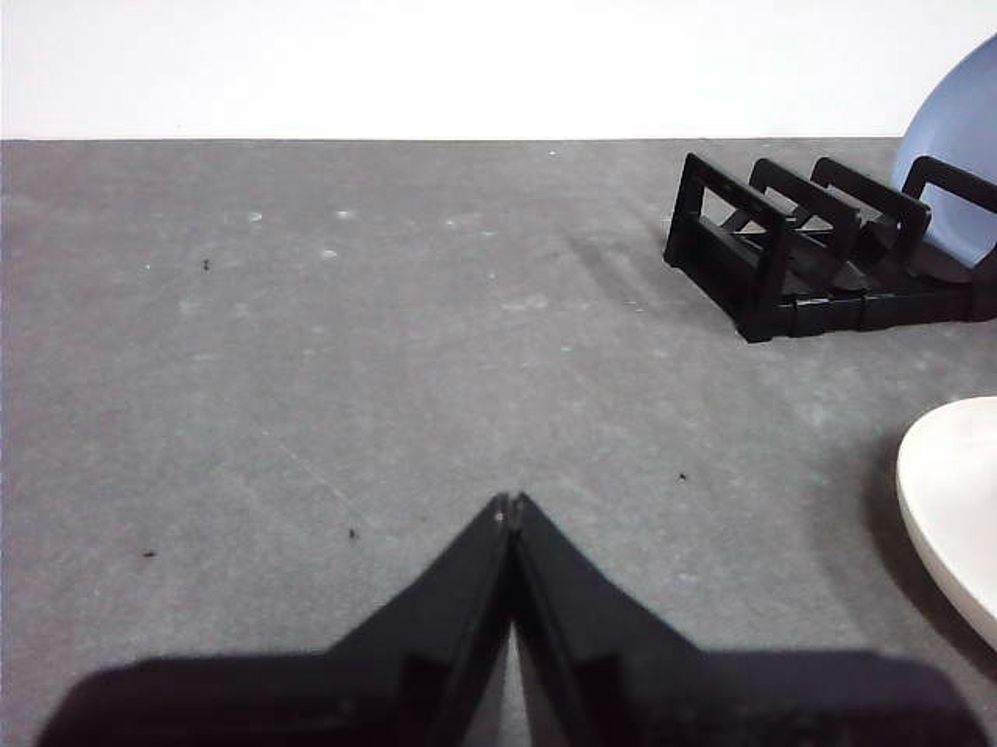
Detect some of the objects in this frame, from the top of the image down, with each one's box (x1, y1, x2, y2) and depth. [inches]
1. light blue plate: [893, 36, 997, 266]; 21.2 in
2. black dish rack: [664, 154, 997, 342]; 15.7 in
3. white plate: [897, 397, 997, 649]; 12.7 in

